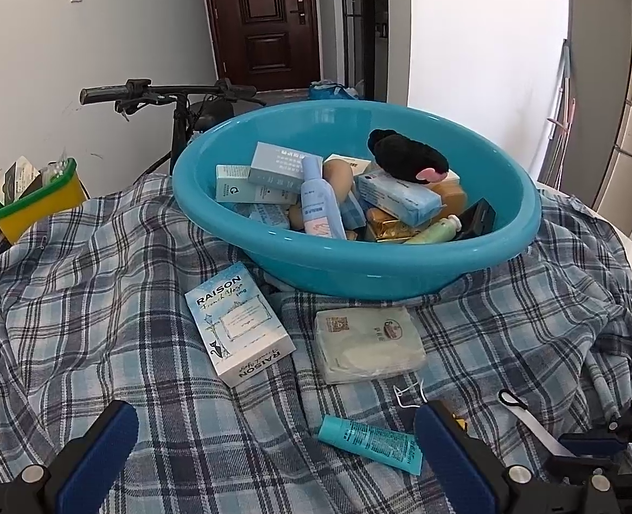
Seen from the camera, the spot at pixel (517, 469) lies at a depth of 61 mm.
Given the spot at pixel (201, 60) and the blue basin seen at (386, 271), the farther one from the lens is the spot at pixel (201, 60).
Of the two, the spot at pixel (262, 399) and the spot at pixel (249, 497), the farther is the spot at pixel (262, 399).
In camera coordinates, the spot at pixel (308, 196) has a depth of 269 mm.
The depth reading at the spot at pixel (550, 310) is 259 mm.
